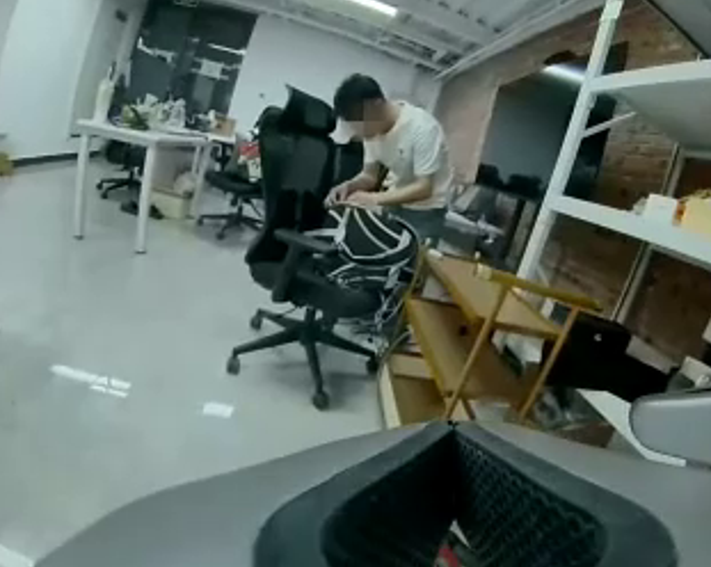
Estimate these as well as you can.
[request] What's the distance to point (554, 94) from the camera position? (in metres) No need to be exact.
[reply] Roughly 1.3 metres from the viewpoint.
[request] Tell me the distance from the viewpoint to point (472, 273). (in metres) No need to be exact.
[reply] 1.2 metres, roughly.
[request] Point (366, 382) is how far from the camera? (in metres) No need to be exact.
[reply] 1.6 metres from the camera.
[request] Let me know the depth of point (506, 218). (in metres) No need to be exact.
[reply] Its depth is about 2.2 metres.
